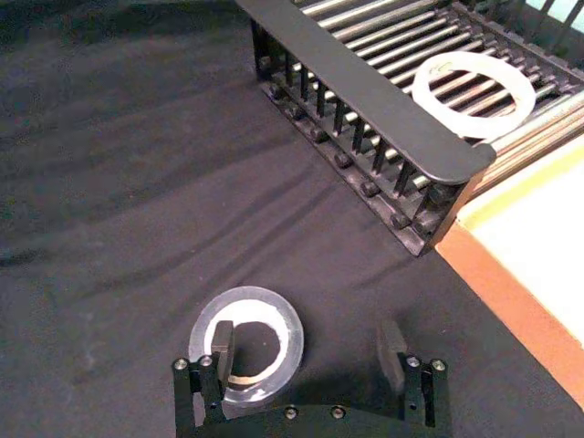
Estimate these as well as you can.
The spot at (231, 71) and the silver tape at (247, 350) are 27 centimeters apart.
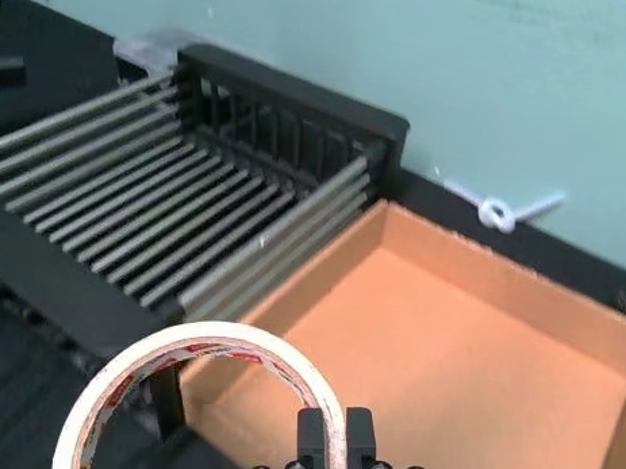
The brown box at (446, 360) and the tape at (196, 337) are 19 centimeters apart.
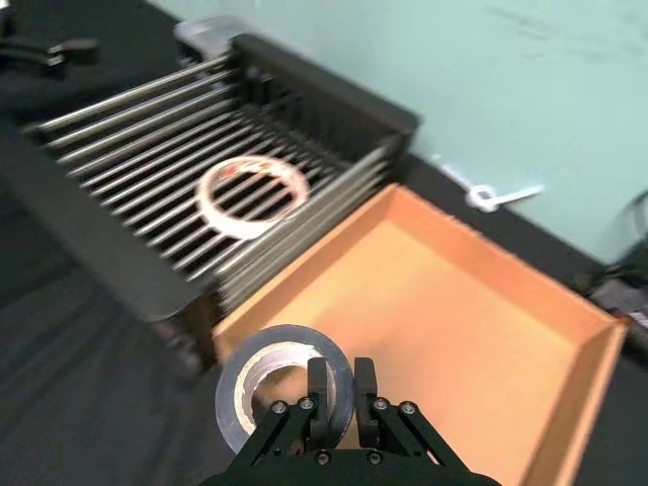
The spot at (231, 297) and the brown box at (456, 305) are 18 centimeters apart.
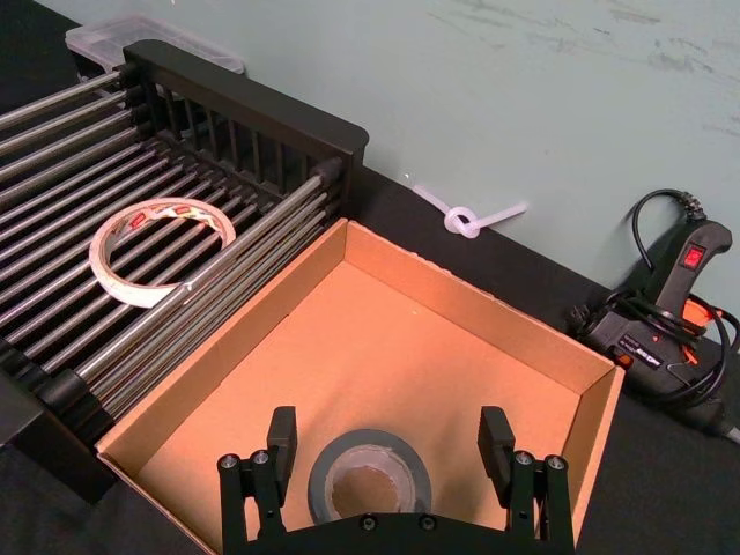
The spot at (93, 444) and the spot at (717, 26) are 36 centimeters apart.
